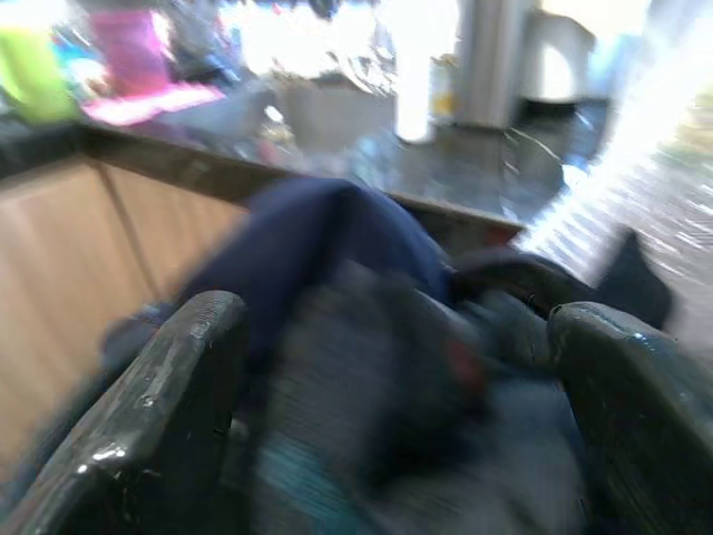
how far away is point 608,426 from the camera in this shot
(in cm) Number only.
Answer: 7.9
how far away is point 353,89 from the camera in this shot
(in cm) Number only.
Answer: 105.3
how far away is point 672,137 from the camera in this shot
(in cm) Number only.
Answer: 24.7
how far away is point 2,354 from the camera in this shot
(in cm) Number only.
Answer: 89.2
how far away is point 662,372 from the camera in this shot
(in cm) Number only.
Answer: 6.8
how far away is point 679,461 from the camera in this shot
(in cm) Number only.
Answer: 6.3
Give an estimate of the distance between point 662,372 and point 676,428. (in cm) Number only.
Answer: 0.8
